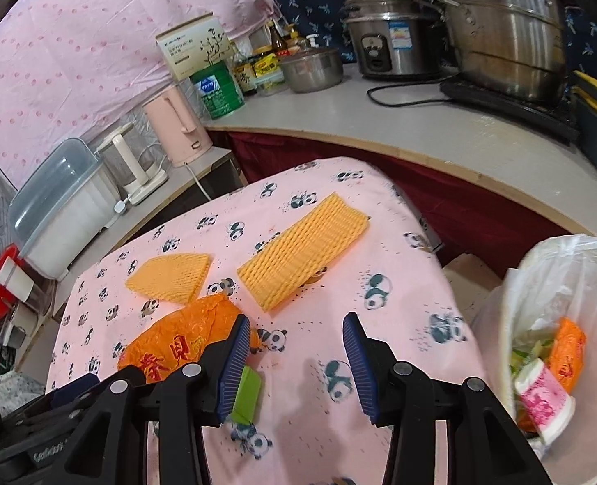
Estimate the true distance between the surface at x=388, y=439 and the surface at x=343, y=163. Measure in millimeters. 349 mm
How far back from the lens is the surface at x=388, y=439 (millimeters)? 126 mm
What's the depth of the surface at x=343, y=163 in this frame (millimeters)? 368 mm
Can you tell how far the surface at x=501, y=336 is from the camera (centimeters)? 13.2 cm
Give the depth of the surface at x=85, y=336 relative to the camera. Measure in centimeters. 30.1 cm
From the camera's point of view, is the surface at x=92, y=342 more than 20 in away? nope
